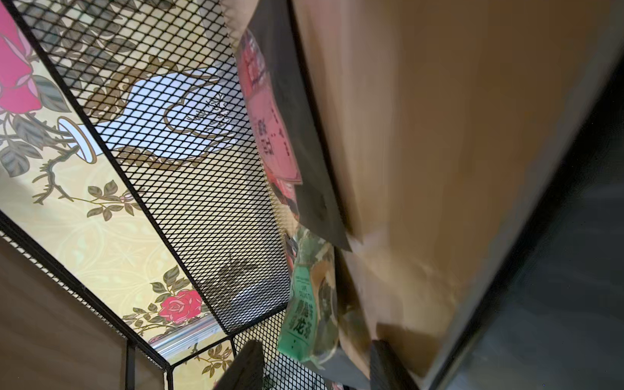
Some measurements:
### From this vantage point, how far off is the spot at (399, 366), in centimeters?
The camera is 7.7 centimeters from the spot at (399, 366).

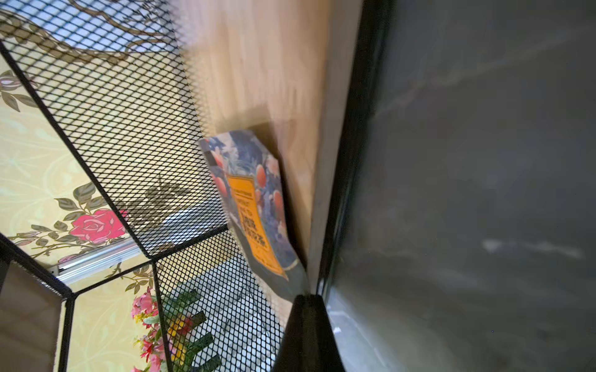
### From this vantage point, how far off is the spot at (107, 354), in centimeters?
The camera is 48.6 centimeters from the spot at (107, 354).

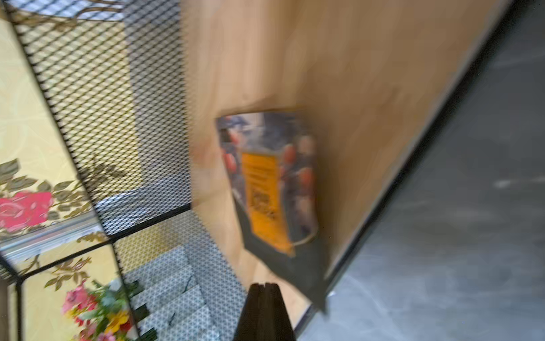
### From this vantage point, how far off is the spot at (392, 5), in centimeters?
The camera is 6.4 centimeters from the spot at (392, 5).

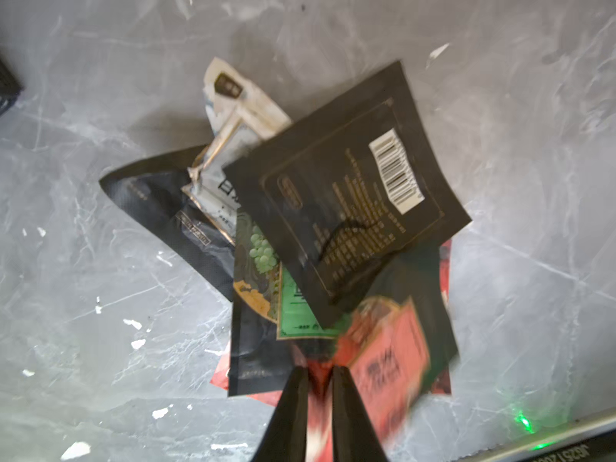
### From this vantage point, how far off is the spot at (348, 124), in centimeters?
The camera is 10.9 centimeters from the spot at (348, 124).

